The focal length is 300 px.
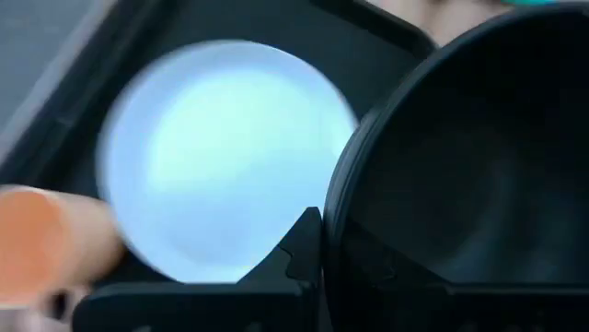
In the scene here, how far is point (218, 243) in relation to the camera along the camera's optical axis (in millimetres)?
306

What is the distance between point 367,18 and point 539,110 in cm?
28.8

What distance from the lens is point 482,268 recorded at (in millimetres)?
144

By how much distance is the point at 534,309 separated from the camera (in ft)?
0.12

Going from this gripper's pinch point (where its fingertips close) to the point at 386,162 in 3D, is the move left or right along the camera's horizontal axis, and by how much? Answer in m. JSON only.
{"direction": "right", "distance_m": 0.027}

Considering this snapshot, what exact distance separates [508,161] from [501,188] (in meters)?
0.01

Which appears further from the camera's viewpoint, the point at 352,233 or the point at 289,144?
the point at 289,144

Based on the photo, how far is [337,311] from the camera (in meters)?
0.08

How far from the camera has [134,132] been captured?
0.31 meters

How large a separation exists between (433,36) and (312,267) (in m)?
0.41

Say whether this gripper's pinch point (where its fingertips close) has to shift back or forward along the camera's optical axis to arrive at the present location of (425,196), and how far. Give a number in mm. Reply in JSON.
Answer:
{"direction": "forward", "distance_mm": 29}

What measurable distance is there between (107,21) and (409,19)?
356 mm

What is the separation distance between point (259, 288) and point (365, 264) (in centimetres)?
3.7

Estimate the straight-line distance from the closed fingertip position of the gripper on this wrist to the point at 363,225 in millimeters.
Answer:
24

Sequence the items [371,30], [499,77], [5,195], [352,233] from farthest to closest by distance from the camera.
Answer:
[371,30]
[5,195]
[499,77]
[352,233]

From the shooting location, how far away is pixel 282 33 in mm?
359

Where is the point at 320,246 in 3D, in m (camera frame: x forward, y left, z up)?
(0.079, -0.006, -0.021)

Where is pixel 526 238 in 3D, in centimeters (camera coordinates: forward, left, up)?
(14.5, -11.3, -3.4)

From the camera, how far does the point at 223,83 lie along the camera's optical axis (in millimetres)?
336

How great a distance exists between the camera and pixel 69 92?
0.30 m

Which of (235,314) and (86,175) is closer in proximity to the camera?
(235,314)

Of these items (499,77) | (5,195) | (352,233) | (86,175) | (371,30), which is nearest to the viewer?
(352,233)

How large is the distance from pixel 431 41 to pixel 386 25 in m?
0.06

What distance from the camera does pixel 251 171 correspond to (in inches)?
12.88

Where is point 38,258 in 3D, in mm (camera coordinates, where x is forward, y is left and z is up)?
(219, 192, -67)

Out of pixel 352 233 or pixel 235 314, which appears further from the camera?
pixel 352 233

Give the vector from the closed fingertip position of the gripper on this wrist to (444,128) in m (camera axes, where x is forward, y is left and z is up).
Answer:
(0.021, -0.055, 0.037)
